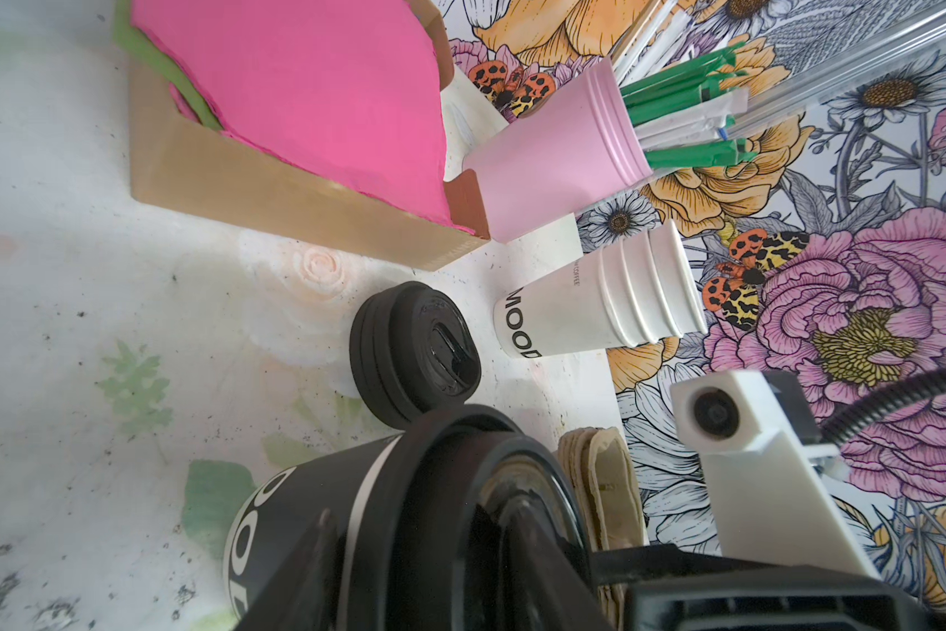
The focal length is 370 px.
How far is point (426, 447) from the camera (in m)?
0.09
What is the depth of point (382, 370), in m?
0.21
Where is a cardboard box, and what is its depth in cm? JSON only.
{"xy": [201, 174], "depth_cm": 14.9}
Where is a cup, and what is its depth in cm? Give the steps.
Location: (623, 297)
Endpoints: (578, 259), (609, 347)
Apparent size = sqrt((609 - 578)**2 + (347 - 259)**2) = 93 px
True size ~ 7.4 cm
Depth = focal length * true size / apparent size = 370 * 7.4 / 93 = 29.4 cm
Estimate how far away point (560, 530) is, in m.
0.11
